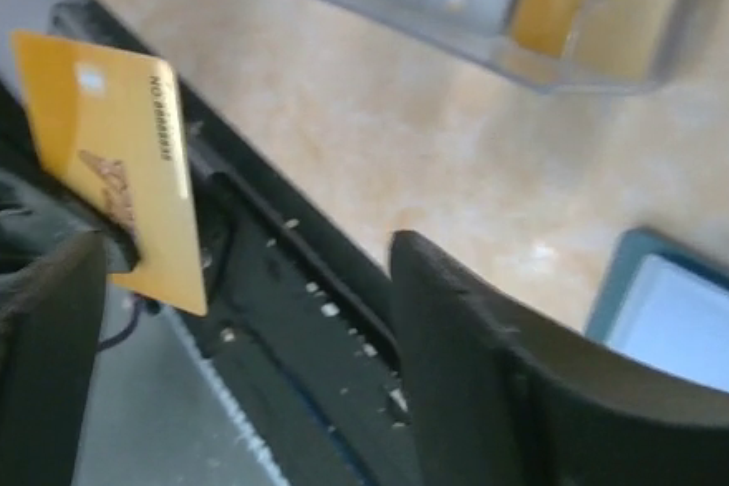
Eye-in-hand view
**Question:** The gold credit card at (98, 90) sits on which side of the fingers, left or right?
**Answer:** left

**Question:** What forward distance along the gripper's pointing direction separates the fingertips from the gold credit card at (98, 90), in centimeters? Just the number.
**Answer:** 5.2

